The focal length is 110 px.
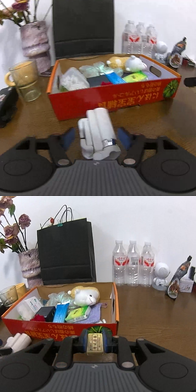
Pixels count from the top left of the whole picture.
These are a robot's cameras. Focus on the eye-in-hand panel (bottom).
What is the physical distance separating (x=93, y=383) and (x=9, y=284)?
0.984 meters

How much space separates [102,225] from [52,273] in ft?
1.093

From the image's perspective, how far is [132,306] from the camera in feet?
1.265

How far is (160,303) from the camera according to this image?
0.390m

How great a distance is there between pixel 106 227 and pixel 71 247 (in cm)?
19.9

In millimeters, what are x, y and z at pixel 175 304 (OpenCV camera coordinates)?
(308, 36, 372)

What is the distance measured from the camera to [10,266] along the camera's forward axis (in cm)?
63.6

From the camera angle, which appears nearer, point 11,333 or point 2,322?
point 11,333

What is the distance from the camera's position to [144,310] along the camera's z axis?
35.6 cm

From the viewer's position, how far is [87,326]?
0.690 feet

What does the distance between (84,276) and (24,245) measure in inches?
15.09

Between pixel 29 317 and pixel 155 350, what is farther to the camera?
pixel 29 317

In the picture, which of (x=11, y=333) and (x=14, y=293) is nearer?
(x=11, y=333)

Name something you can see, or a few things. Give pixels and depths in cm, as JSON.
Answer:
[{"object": "red cardboard box", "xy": [64, 333], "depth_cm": 22.7}, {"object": "cream eraser", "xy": [95, 344], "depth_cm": 9.9}]

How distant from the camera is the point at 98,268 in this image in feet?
1.897

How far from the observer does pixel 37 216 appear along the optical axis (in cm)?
46.9

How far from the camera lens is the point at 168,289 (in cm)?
43.7

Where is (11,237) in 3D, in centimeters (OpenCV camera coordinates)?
(-37.6, -26.6, 34.8)
